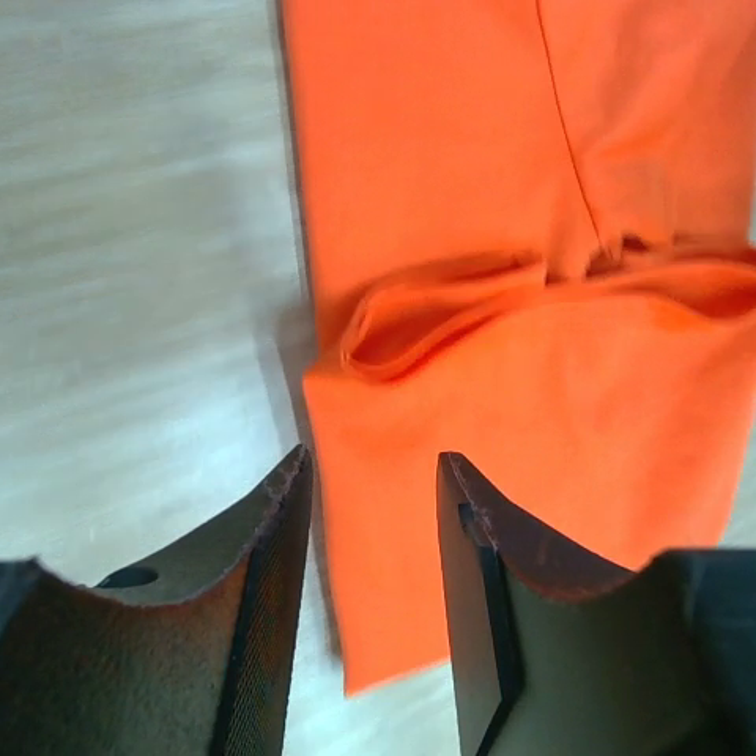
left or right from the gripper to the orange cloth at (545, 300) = right
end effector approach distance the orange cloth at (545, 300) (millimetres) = 102
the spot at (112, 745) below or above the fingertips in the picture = below
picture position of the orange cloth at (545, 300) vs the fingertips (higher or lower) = higher
